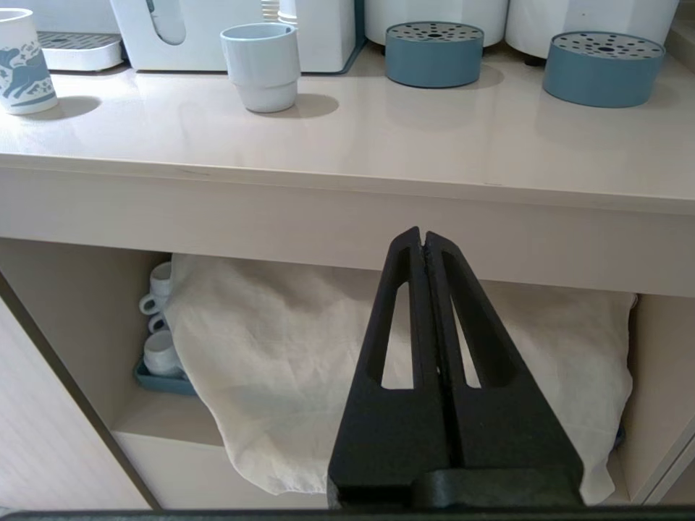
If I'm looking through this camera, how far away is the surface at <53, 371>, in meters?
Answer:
0.704 meters
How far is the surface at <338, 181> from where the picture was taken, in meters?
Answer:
0.408 meters
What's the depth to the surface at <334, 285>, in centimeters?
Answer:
72.3 centimeters
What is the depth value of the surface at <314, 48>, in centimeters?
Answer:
59.8 centimeters
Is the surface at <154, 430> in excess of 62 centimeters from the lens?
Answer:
yes
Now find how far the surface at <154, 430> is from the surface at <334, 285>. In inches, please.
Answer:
15.7 inches
